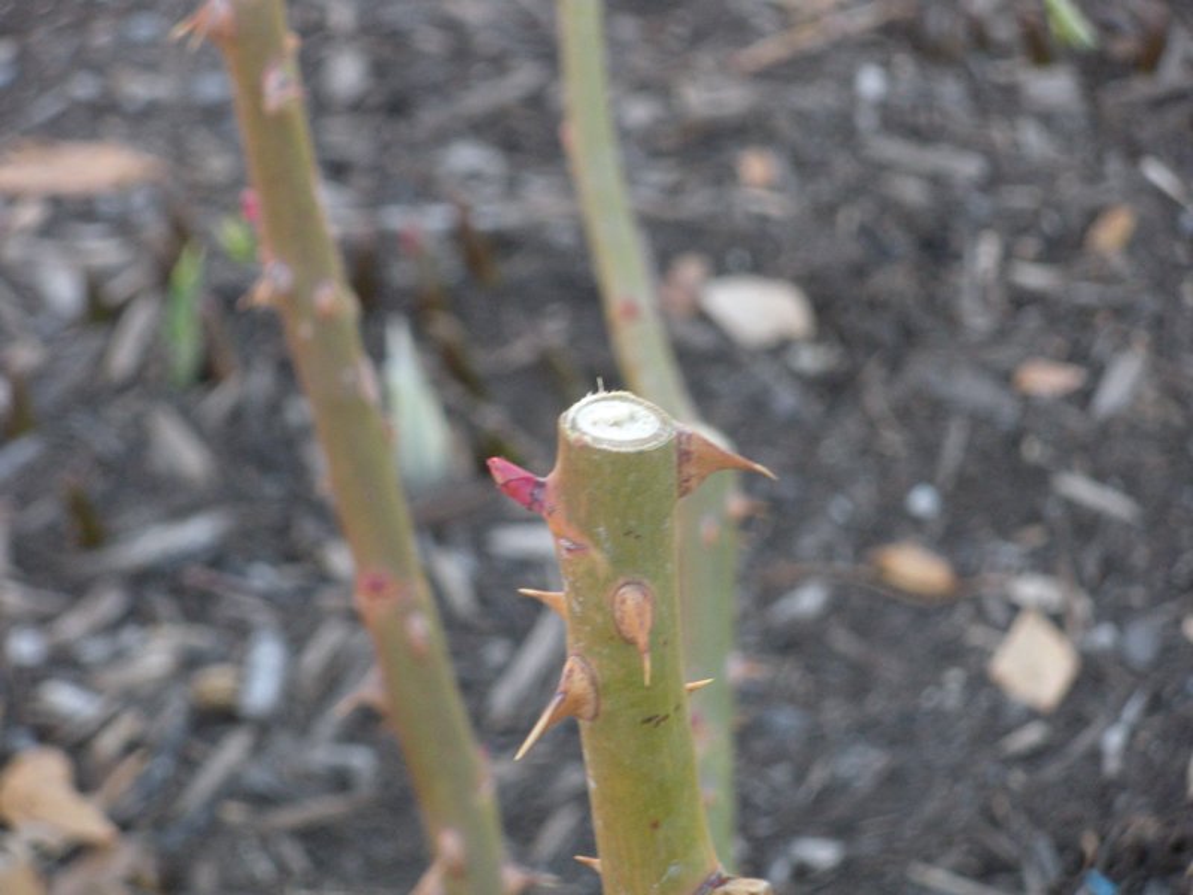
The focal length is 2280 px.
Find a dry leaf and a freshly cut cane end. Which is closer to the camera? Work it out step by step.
Dry leaf: at (758, 309), depth: about 54.2 cm
Freshly cut cane end: at (618, 422), depth: about 27.6 cm
Depths: 27.6 < 54.2
Answer: freshly cut cane end
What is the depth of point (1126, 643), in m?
0.46
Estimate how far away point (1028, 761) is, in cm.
44.7
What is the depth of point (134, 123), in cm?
58.3
